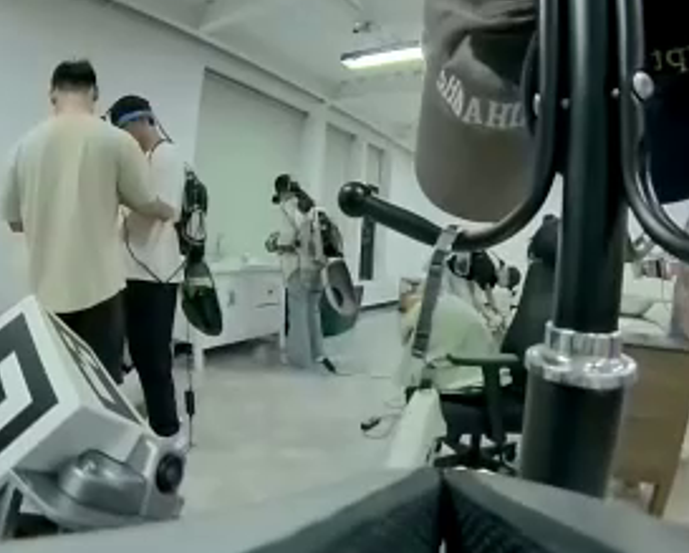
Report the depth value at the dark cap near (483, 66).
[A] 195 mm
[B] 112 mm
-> A
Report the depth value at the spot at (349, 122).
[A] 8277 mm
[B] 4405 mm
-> B
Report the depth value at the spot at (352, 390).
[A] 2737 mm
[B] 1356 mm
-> A
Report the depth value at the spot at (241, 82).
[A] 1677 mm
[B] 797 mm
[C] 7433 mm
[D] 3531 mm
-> D
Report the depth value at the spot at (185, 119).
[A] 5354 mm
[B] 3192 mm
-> B
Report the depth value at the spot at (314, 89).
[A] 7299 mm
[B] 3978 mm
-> B
